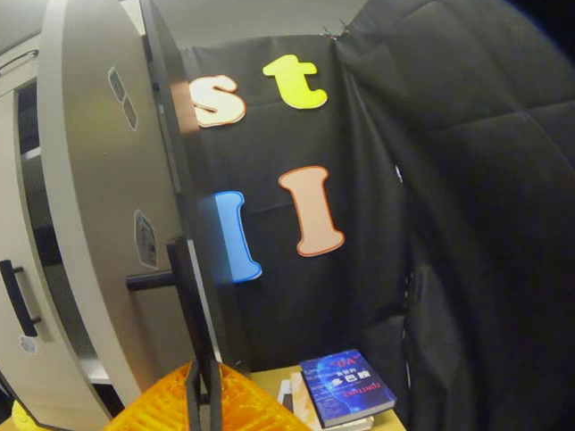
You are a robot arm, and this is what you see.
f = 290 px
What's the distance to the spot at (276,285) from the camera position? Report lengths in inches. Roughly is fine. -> 35 inches
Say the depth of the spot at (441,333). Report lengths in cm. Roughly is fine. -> 76 centimetres
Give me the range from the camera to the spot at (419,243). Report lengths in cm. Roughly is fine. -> 87 centimetres
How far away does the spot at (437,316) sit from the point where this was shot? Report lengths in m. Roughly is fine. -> 0.79 metres
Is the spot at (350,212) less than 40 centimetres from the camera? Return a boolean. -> false
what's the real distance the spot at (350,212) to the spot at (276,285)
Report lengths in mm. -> 365 millimetres
